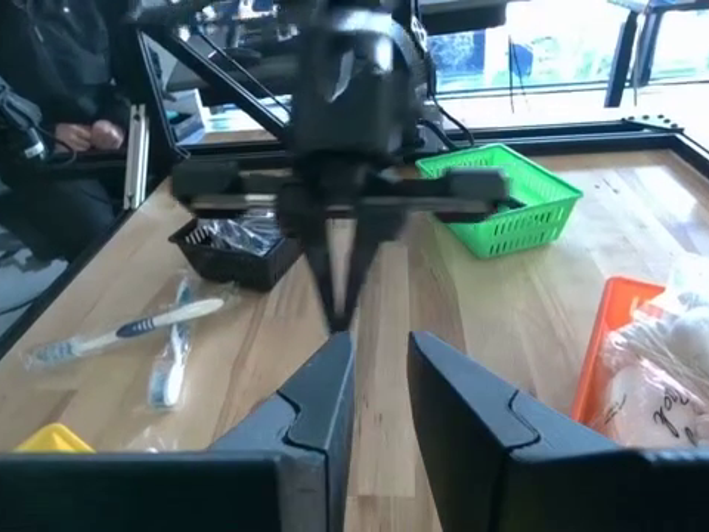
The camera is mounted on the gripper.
1. Compute the depth of the surface at (219, 395) in camera coordinates. (Unit: metres)
0.356
2. distance camera the surface at (659, 45)
(Unit: metres)
3.011
3. Which is closest to the camera between the surface at (395, 414) and the surface at (604, 34)?
surface at (395, 414)
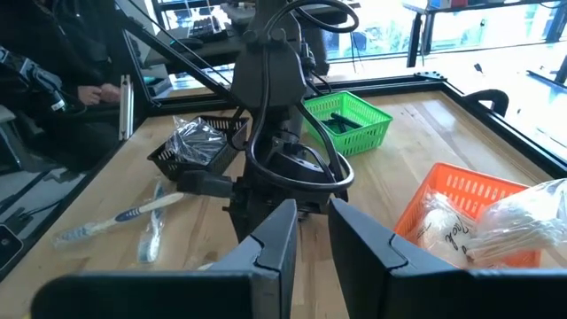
4. Compute the depth of the surface at (449, 89) in camera coordinates. (Unit: metres)
0.650
5. distance camera the surface at (201, 148)
(Unit: metres)
0.446
6. Which is closest to the camera between the surface at (226, 184) and the surface at (550, 79)?
surface at (226, 184)
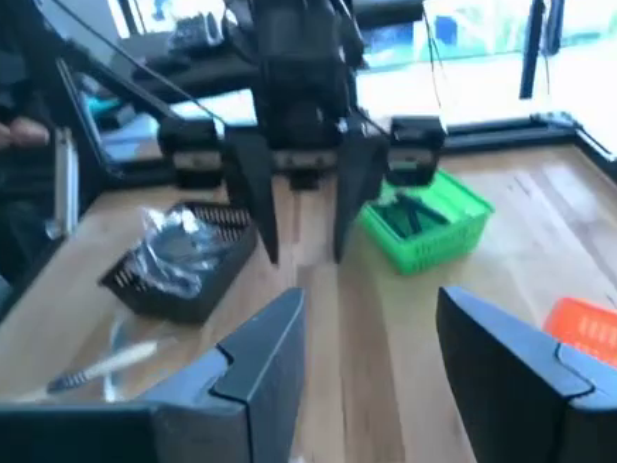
7. Compute the depth of the surface at (482, 7) in camera coordinates. (Unit: metres)
3.027
8. distance camera the surface at (284, 270)
(Unit: metres)
0.507
9. Which is closest to the camera between the surface at (453, 376) and the surface at (335, 333)?
surface at (453, 376)
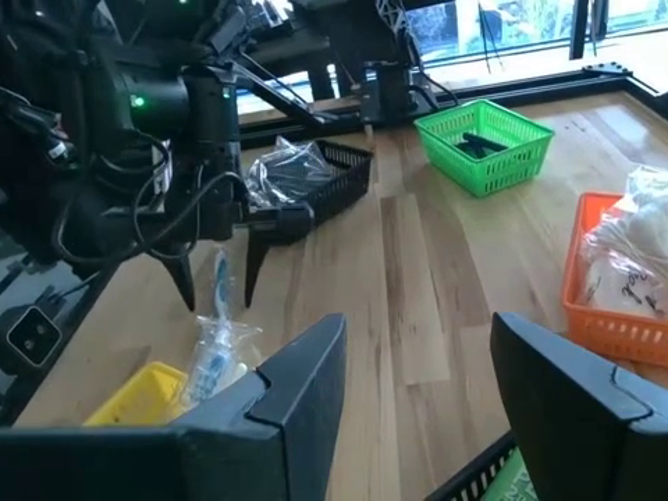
10. Compute the depth of the surface at (124, 402) in camera coordinates. (Unit: metres)
0.320
11. distance camera the surface at (415, 414)
(Unit: metres)
0.313
12. Which is closest to the camera between the surface at (579, 152) and the surface at (258, 462)?
surface at (258, 462)
